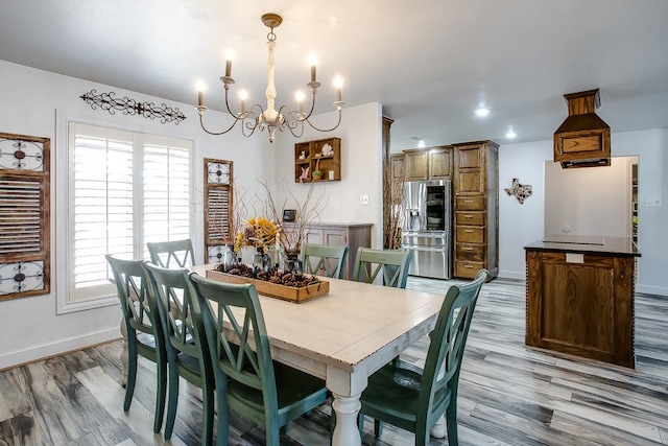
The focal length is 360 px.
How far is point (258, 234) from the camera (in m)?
2.07
